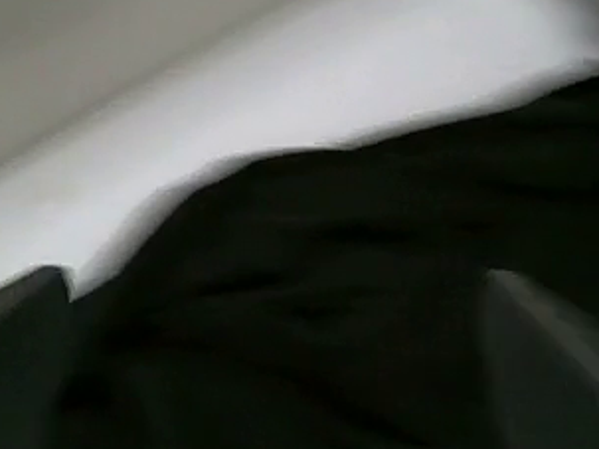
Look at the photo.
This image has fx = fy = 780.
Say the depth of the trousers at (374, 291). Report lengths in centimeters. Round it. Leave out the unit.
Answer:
62
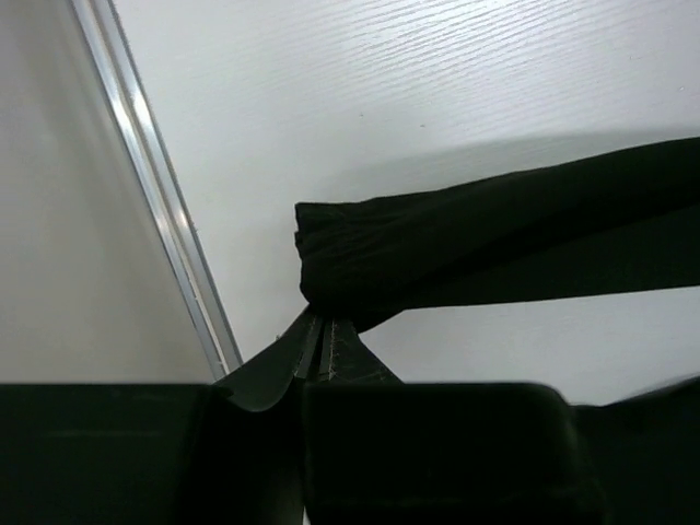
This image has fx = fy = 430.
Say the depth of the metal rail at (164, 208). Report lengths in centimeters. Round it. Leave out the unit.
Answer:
35
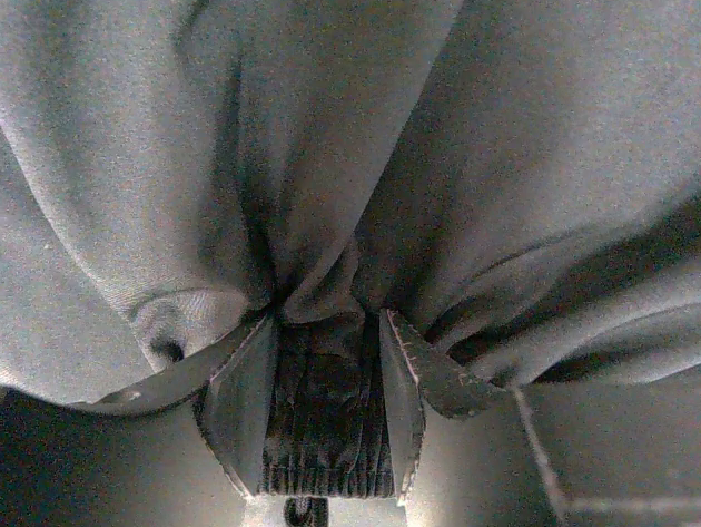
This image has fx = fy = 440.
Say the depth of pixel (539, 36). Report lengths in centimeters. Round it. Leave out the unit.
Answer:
10
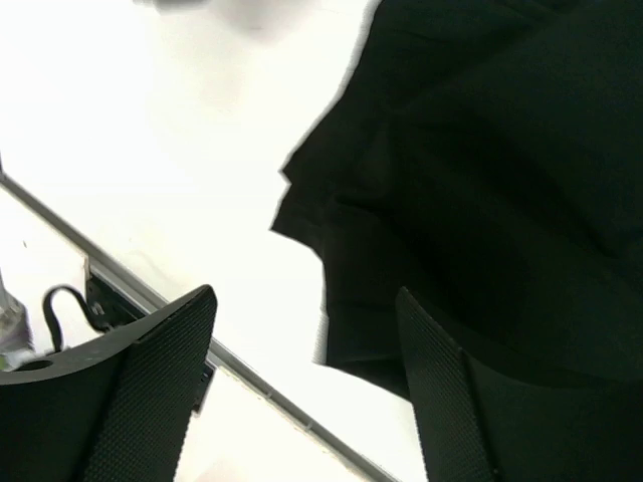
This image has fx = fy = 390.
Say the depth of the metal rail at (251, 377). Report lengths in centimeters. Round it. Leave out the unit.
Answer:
42
